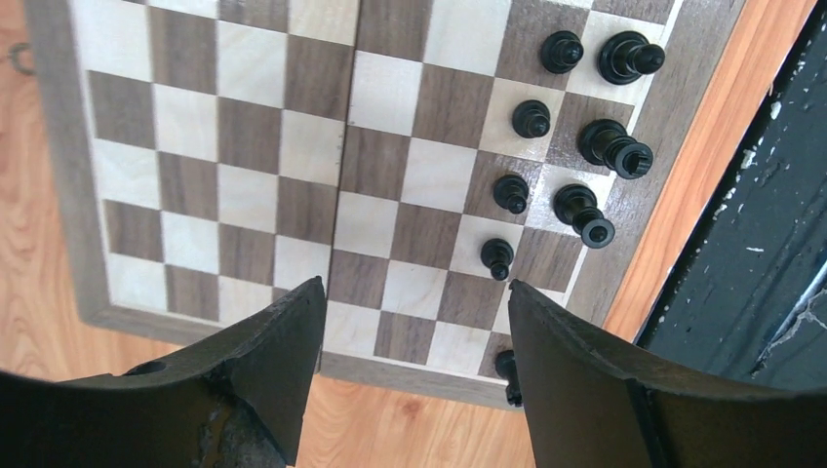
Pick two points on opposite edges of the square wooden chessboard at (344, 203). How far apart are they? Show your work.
Real size ≈ 28.8 cm
Edge pixels: (63, 203), (652, 203)
Size in the image = 652 - 63 = 589 px
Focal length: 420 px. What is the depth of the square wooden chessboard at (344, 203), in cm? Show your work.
Depth = focal length * real size / size in the image = 420 * 28.8 / 589 = 20.5 cm
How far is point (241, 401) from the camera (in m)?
0.08
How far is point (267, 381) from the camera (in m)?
0.09
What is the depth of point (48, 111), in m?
0.19
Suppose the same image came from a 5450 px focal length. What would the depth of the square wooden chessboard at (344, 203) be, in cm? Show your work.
Depth = focal length * real size / size in the image = 5450 * 28.8 / 589 = 266.5 cm
